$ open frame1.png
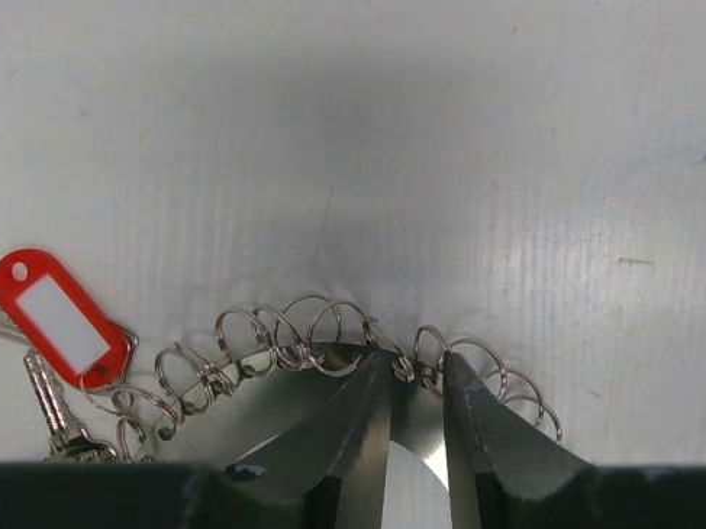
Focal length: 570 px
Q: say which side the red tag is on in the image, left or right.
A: Left
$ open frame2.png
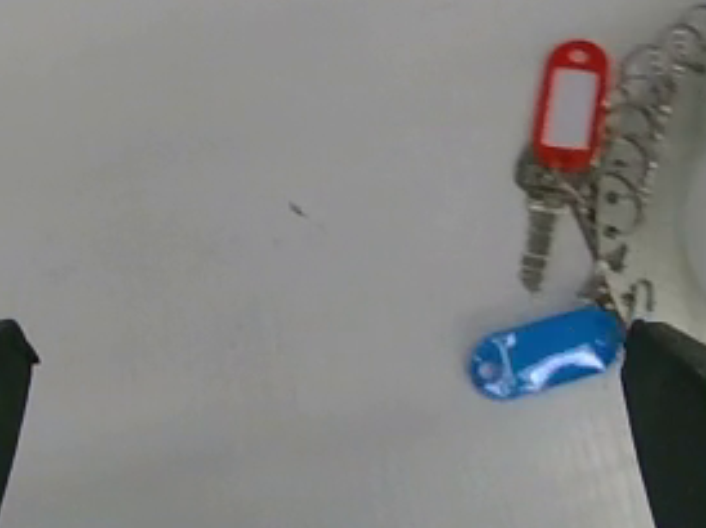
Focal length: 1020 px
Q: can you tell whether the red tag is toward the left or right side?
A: Right
